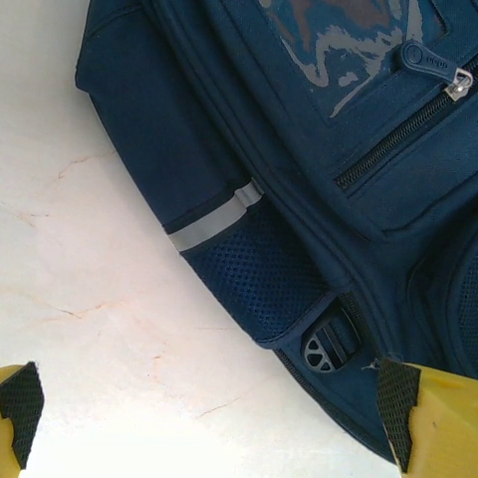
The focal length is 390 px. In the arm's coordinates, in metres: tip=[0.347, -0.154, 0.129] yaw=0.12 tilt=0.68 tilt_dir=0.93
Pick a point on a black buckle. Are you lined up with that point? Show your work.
Black buckle: pixel (331, 343)
Spot straight below the gripper: (98, 315)
Gap right in the picture: about 0.117 m
Gap up in the picture: about -0.020 m
Picture right, in the arm's axes = (cos(yaw), sin(yaw)) = (cos(0.12), sin(0.12)) = (0.993, 0.120)
Picture up, in the arm's axes = (-sin(yaw), cos(yaw)) = (-0.120, 0.993)
Move = gap right * picture right + gap up * picture up = 0.117 * (0.993, 0.120) + (-0.020) * (-0.120, 0.993) = (0.119, -0.006) m
New position = tip + move = (0.347, -0.154) + (0.119, -0.006) = (0.466, -0.160) m
Length of the move = sqrt(0.119^2 + (-0.006)^2) = 0.119 m
Lined up (within 0.02 m)? 0.119 >= 0.02, so no
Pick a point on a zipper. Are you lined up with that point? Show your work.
Zipper: pixel (418, 60)
Spot straight below the gripper: (98, 315)
Gap right in the picture: about 0.122 m
Gap up in the picture: about 0.115 m
Picture right, in the arm's axes = (cos(yaw), sin(yaw)) = (cos(0.12), sin(0.12)) = (0.993, 0.120)
Picture up, in the arm's axes = (-sin(yaw), cos(yaw)) = (-0.120, 0.993)
Move = gap right * picture right + gap up * picture up = 0.122 * (0.993, 0.120) + 0.115 * (-0.120, 0.993) = (0.107, 0.129) m
New position = tip + move = (0.347, -0.154) + (0.107, 0.129) = (0.454, -0.025) m
Length of the move = sqrt(0.107^2 + 0.129^2) = 0.168 m
Lined up (within 0.02 m)? 0.168 >= 0.02, so no
